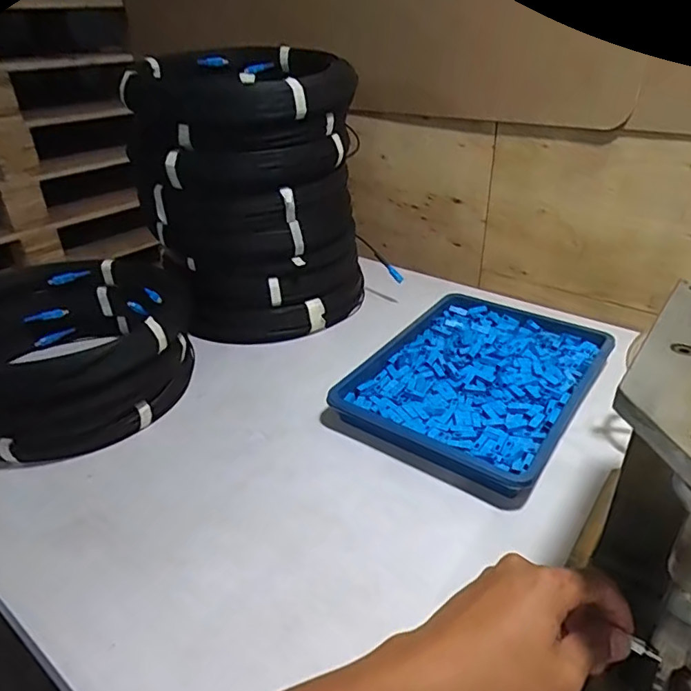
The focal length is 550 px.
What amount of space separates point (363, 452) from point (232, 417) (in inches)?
6.41

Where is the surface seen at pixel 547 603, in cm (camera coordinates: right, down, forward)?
(12.0, 15.3, 32.4)

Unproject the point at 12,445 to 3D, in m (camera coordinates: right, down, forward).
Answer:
(-0.330, 0.099, 0.543)

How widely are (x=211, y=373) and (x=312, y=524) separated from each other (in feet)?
0.90

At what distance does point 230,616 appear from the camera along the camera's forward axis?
0.43m

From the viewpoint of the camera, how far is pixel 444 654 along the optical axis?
1.030 ft

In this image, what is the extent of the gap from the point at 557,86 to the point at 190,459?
732 millimetres

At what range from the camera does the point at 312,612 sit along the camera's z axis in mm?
434

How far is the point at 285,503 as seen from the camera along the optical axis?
1.737ft

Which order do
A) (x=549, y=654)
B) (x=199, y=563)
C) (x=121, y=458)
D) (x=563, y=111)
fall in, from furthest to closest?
1. (x=563, y=111)
2. (x=121, y=458)
3. (x=199, y=563)
4. (x=549, y=654)

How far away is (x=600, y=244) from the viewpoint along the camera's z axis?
86.4cm

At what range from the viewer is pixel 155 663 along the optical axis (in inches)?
15.70

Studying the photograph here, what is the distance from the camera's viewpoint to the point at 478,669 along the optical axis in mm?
309

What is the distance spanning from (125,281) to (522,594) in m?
0.63

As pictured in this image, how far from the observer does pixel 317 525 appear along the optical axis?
19.89 inches

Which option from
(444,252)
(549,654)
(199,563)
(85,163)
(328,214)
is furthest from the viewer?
(85,163)

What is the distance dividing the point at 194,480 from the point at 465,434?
0.28m

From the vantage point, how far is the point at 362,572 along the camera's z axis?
0.46 metres

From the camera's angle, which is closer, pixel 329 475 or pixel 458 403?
pixel 329 475

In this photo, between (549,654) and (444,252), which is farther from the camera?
(444,252)

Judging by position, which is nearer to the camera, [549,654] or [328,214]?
[549,654]

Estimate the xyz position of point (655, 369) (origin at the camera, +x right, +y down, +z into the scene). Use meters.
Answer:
(0.185, 0.014, 0.327)

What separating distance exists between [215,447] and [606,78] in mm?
717
